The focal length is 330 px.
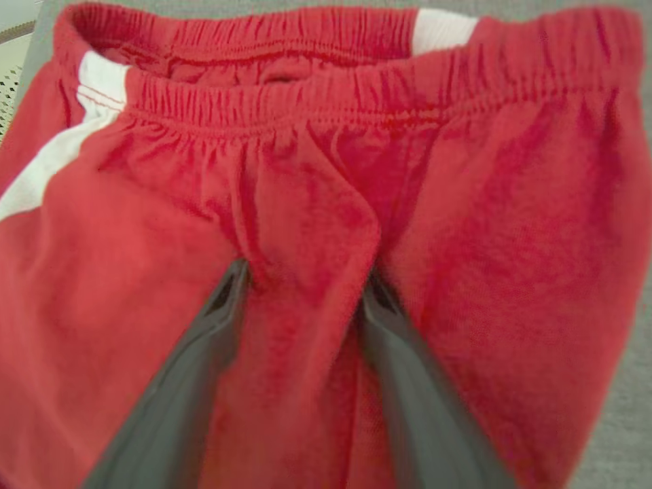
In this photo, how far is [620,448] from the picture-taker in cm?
9.0

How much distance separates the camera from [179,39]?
138 millimetres

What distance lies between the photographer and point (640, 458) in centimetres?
8.9

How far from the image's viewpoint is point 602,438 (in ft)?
0.297
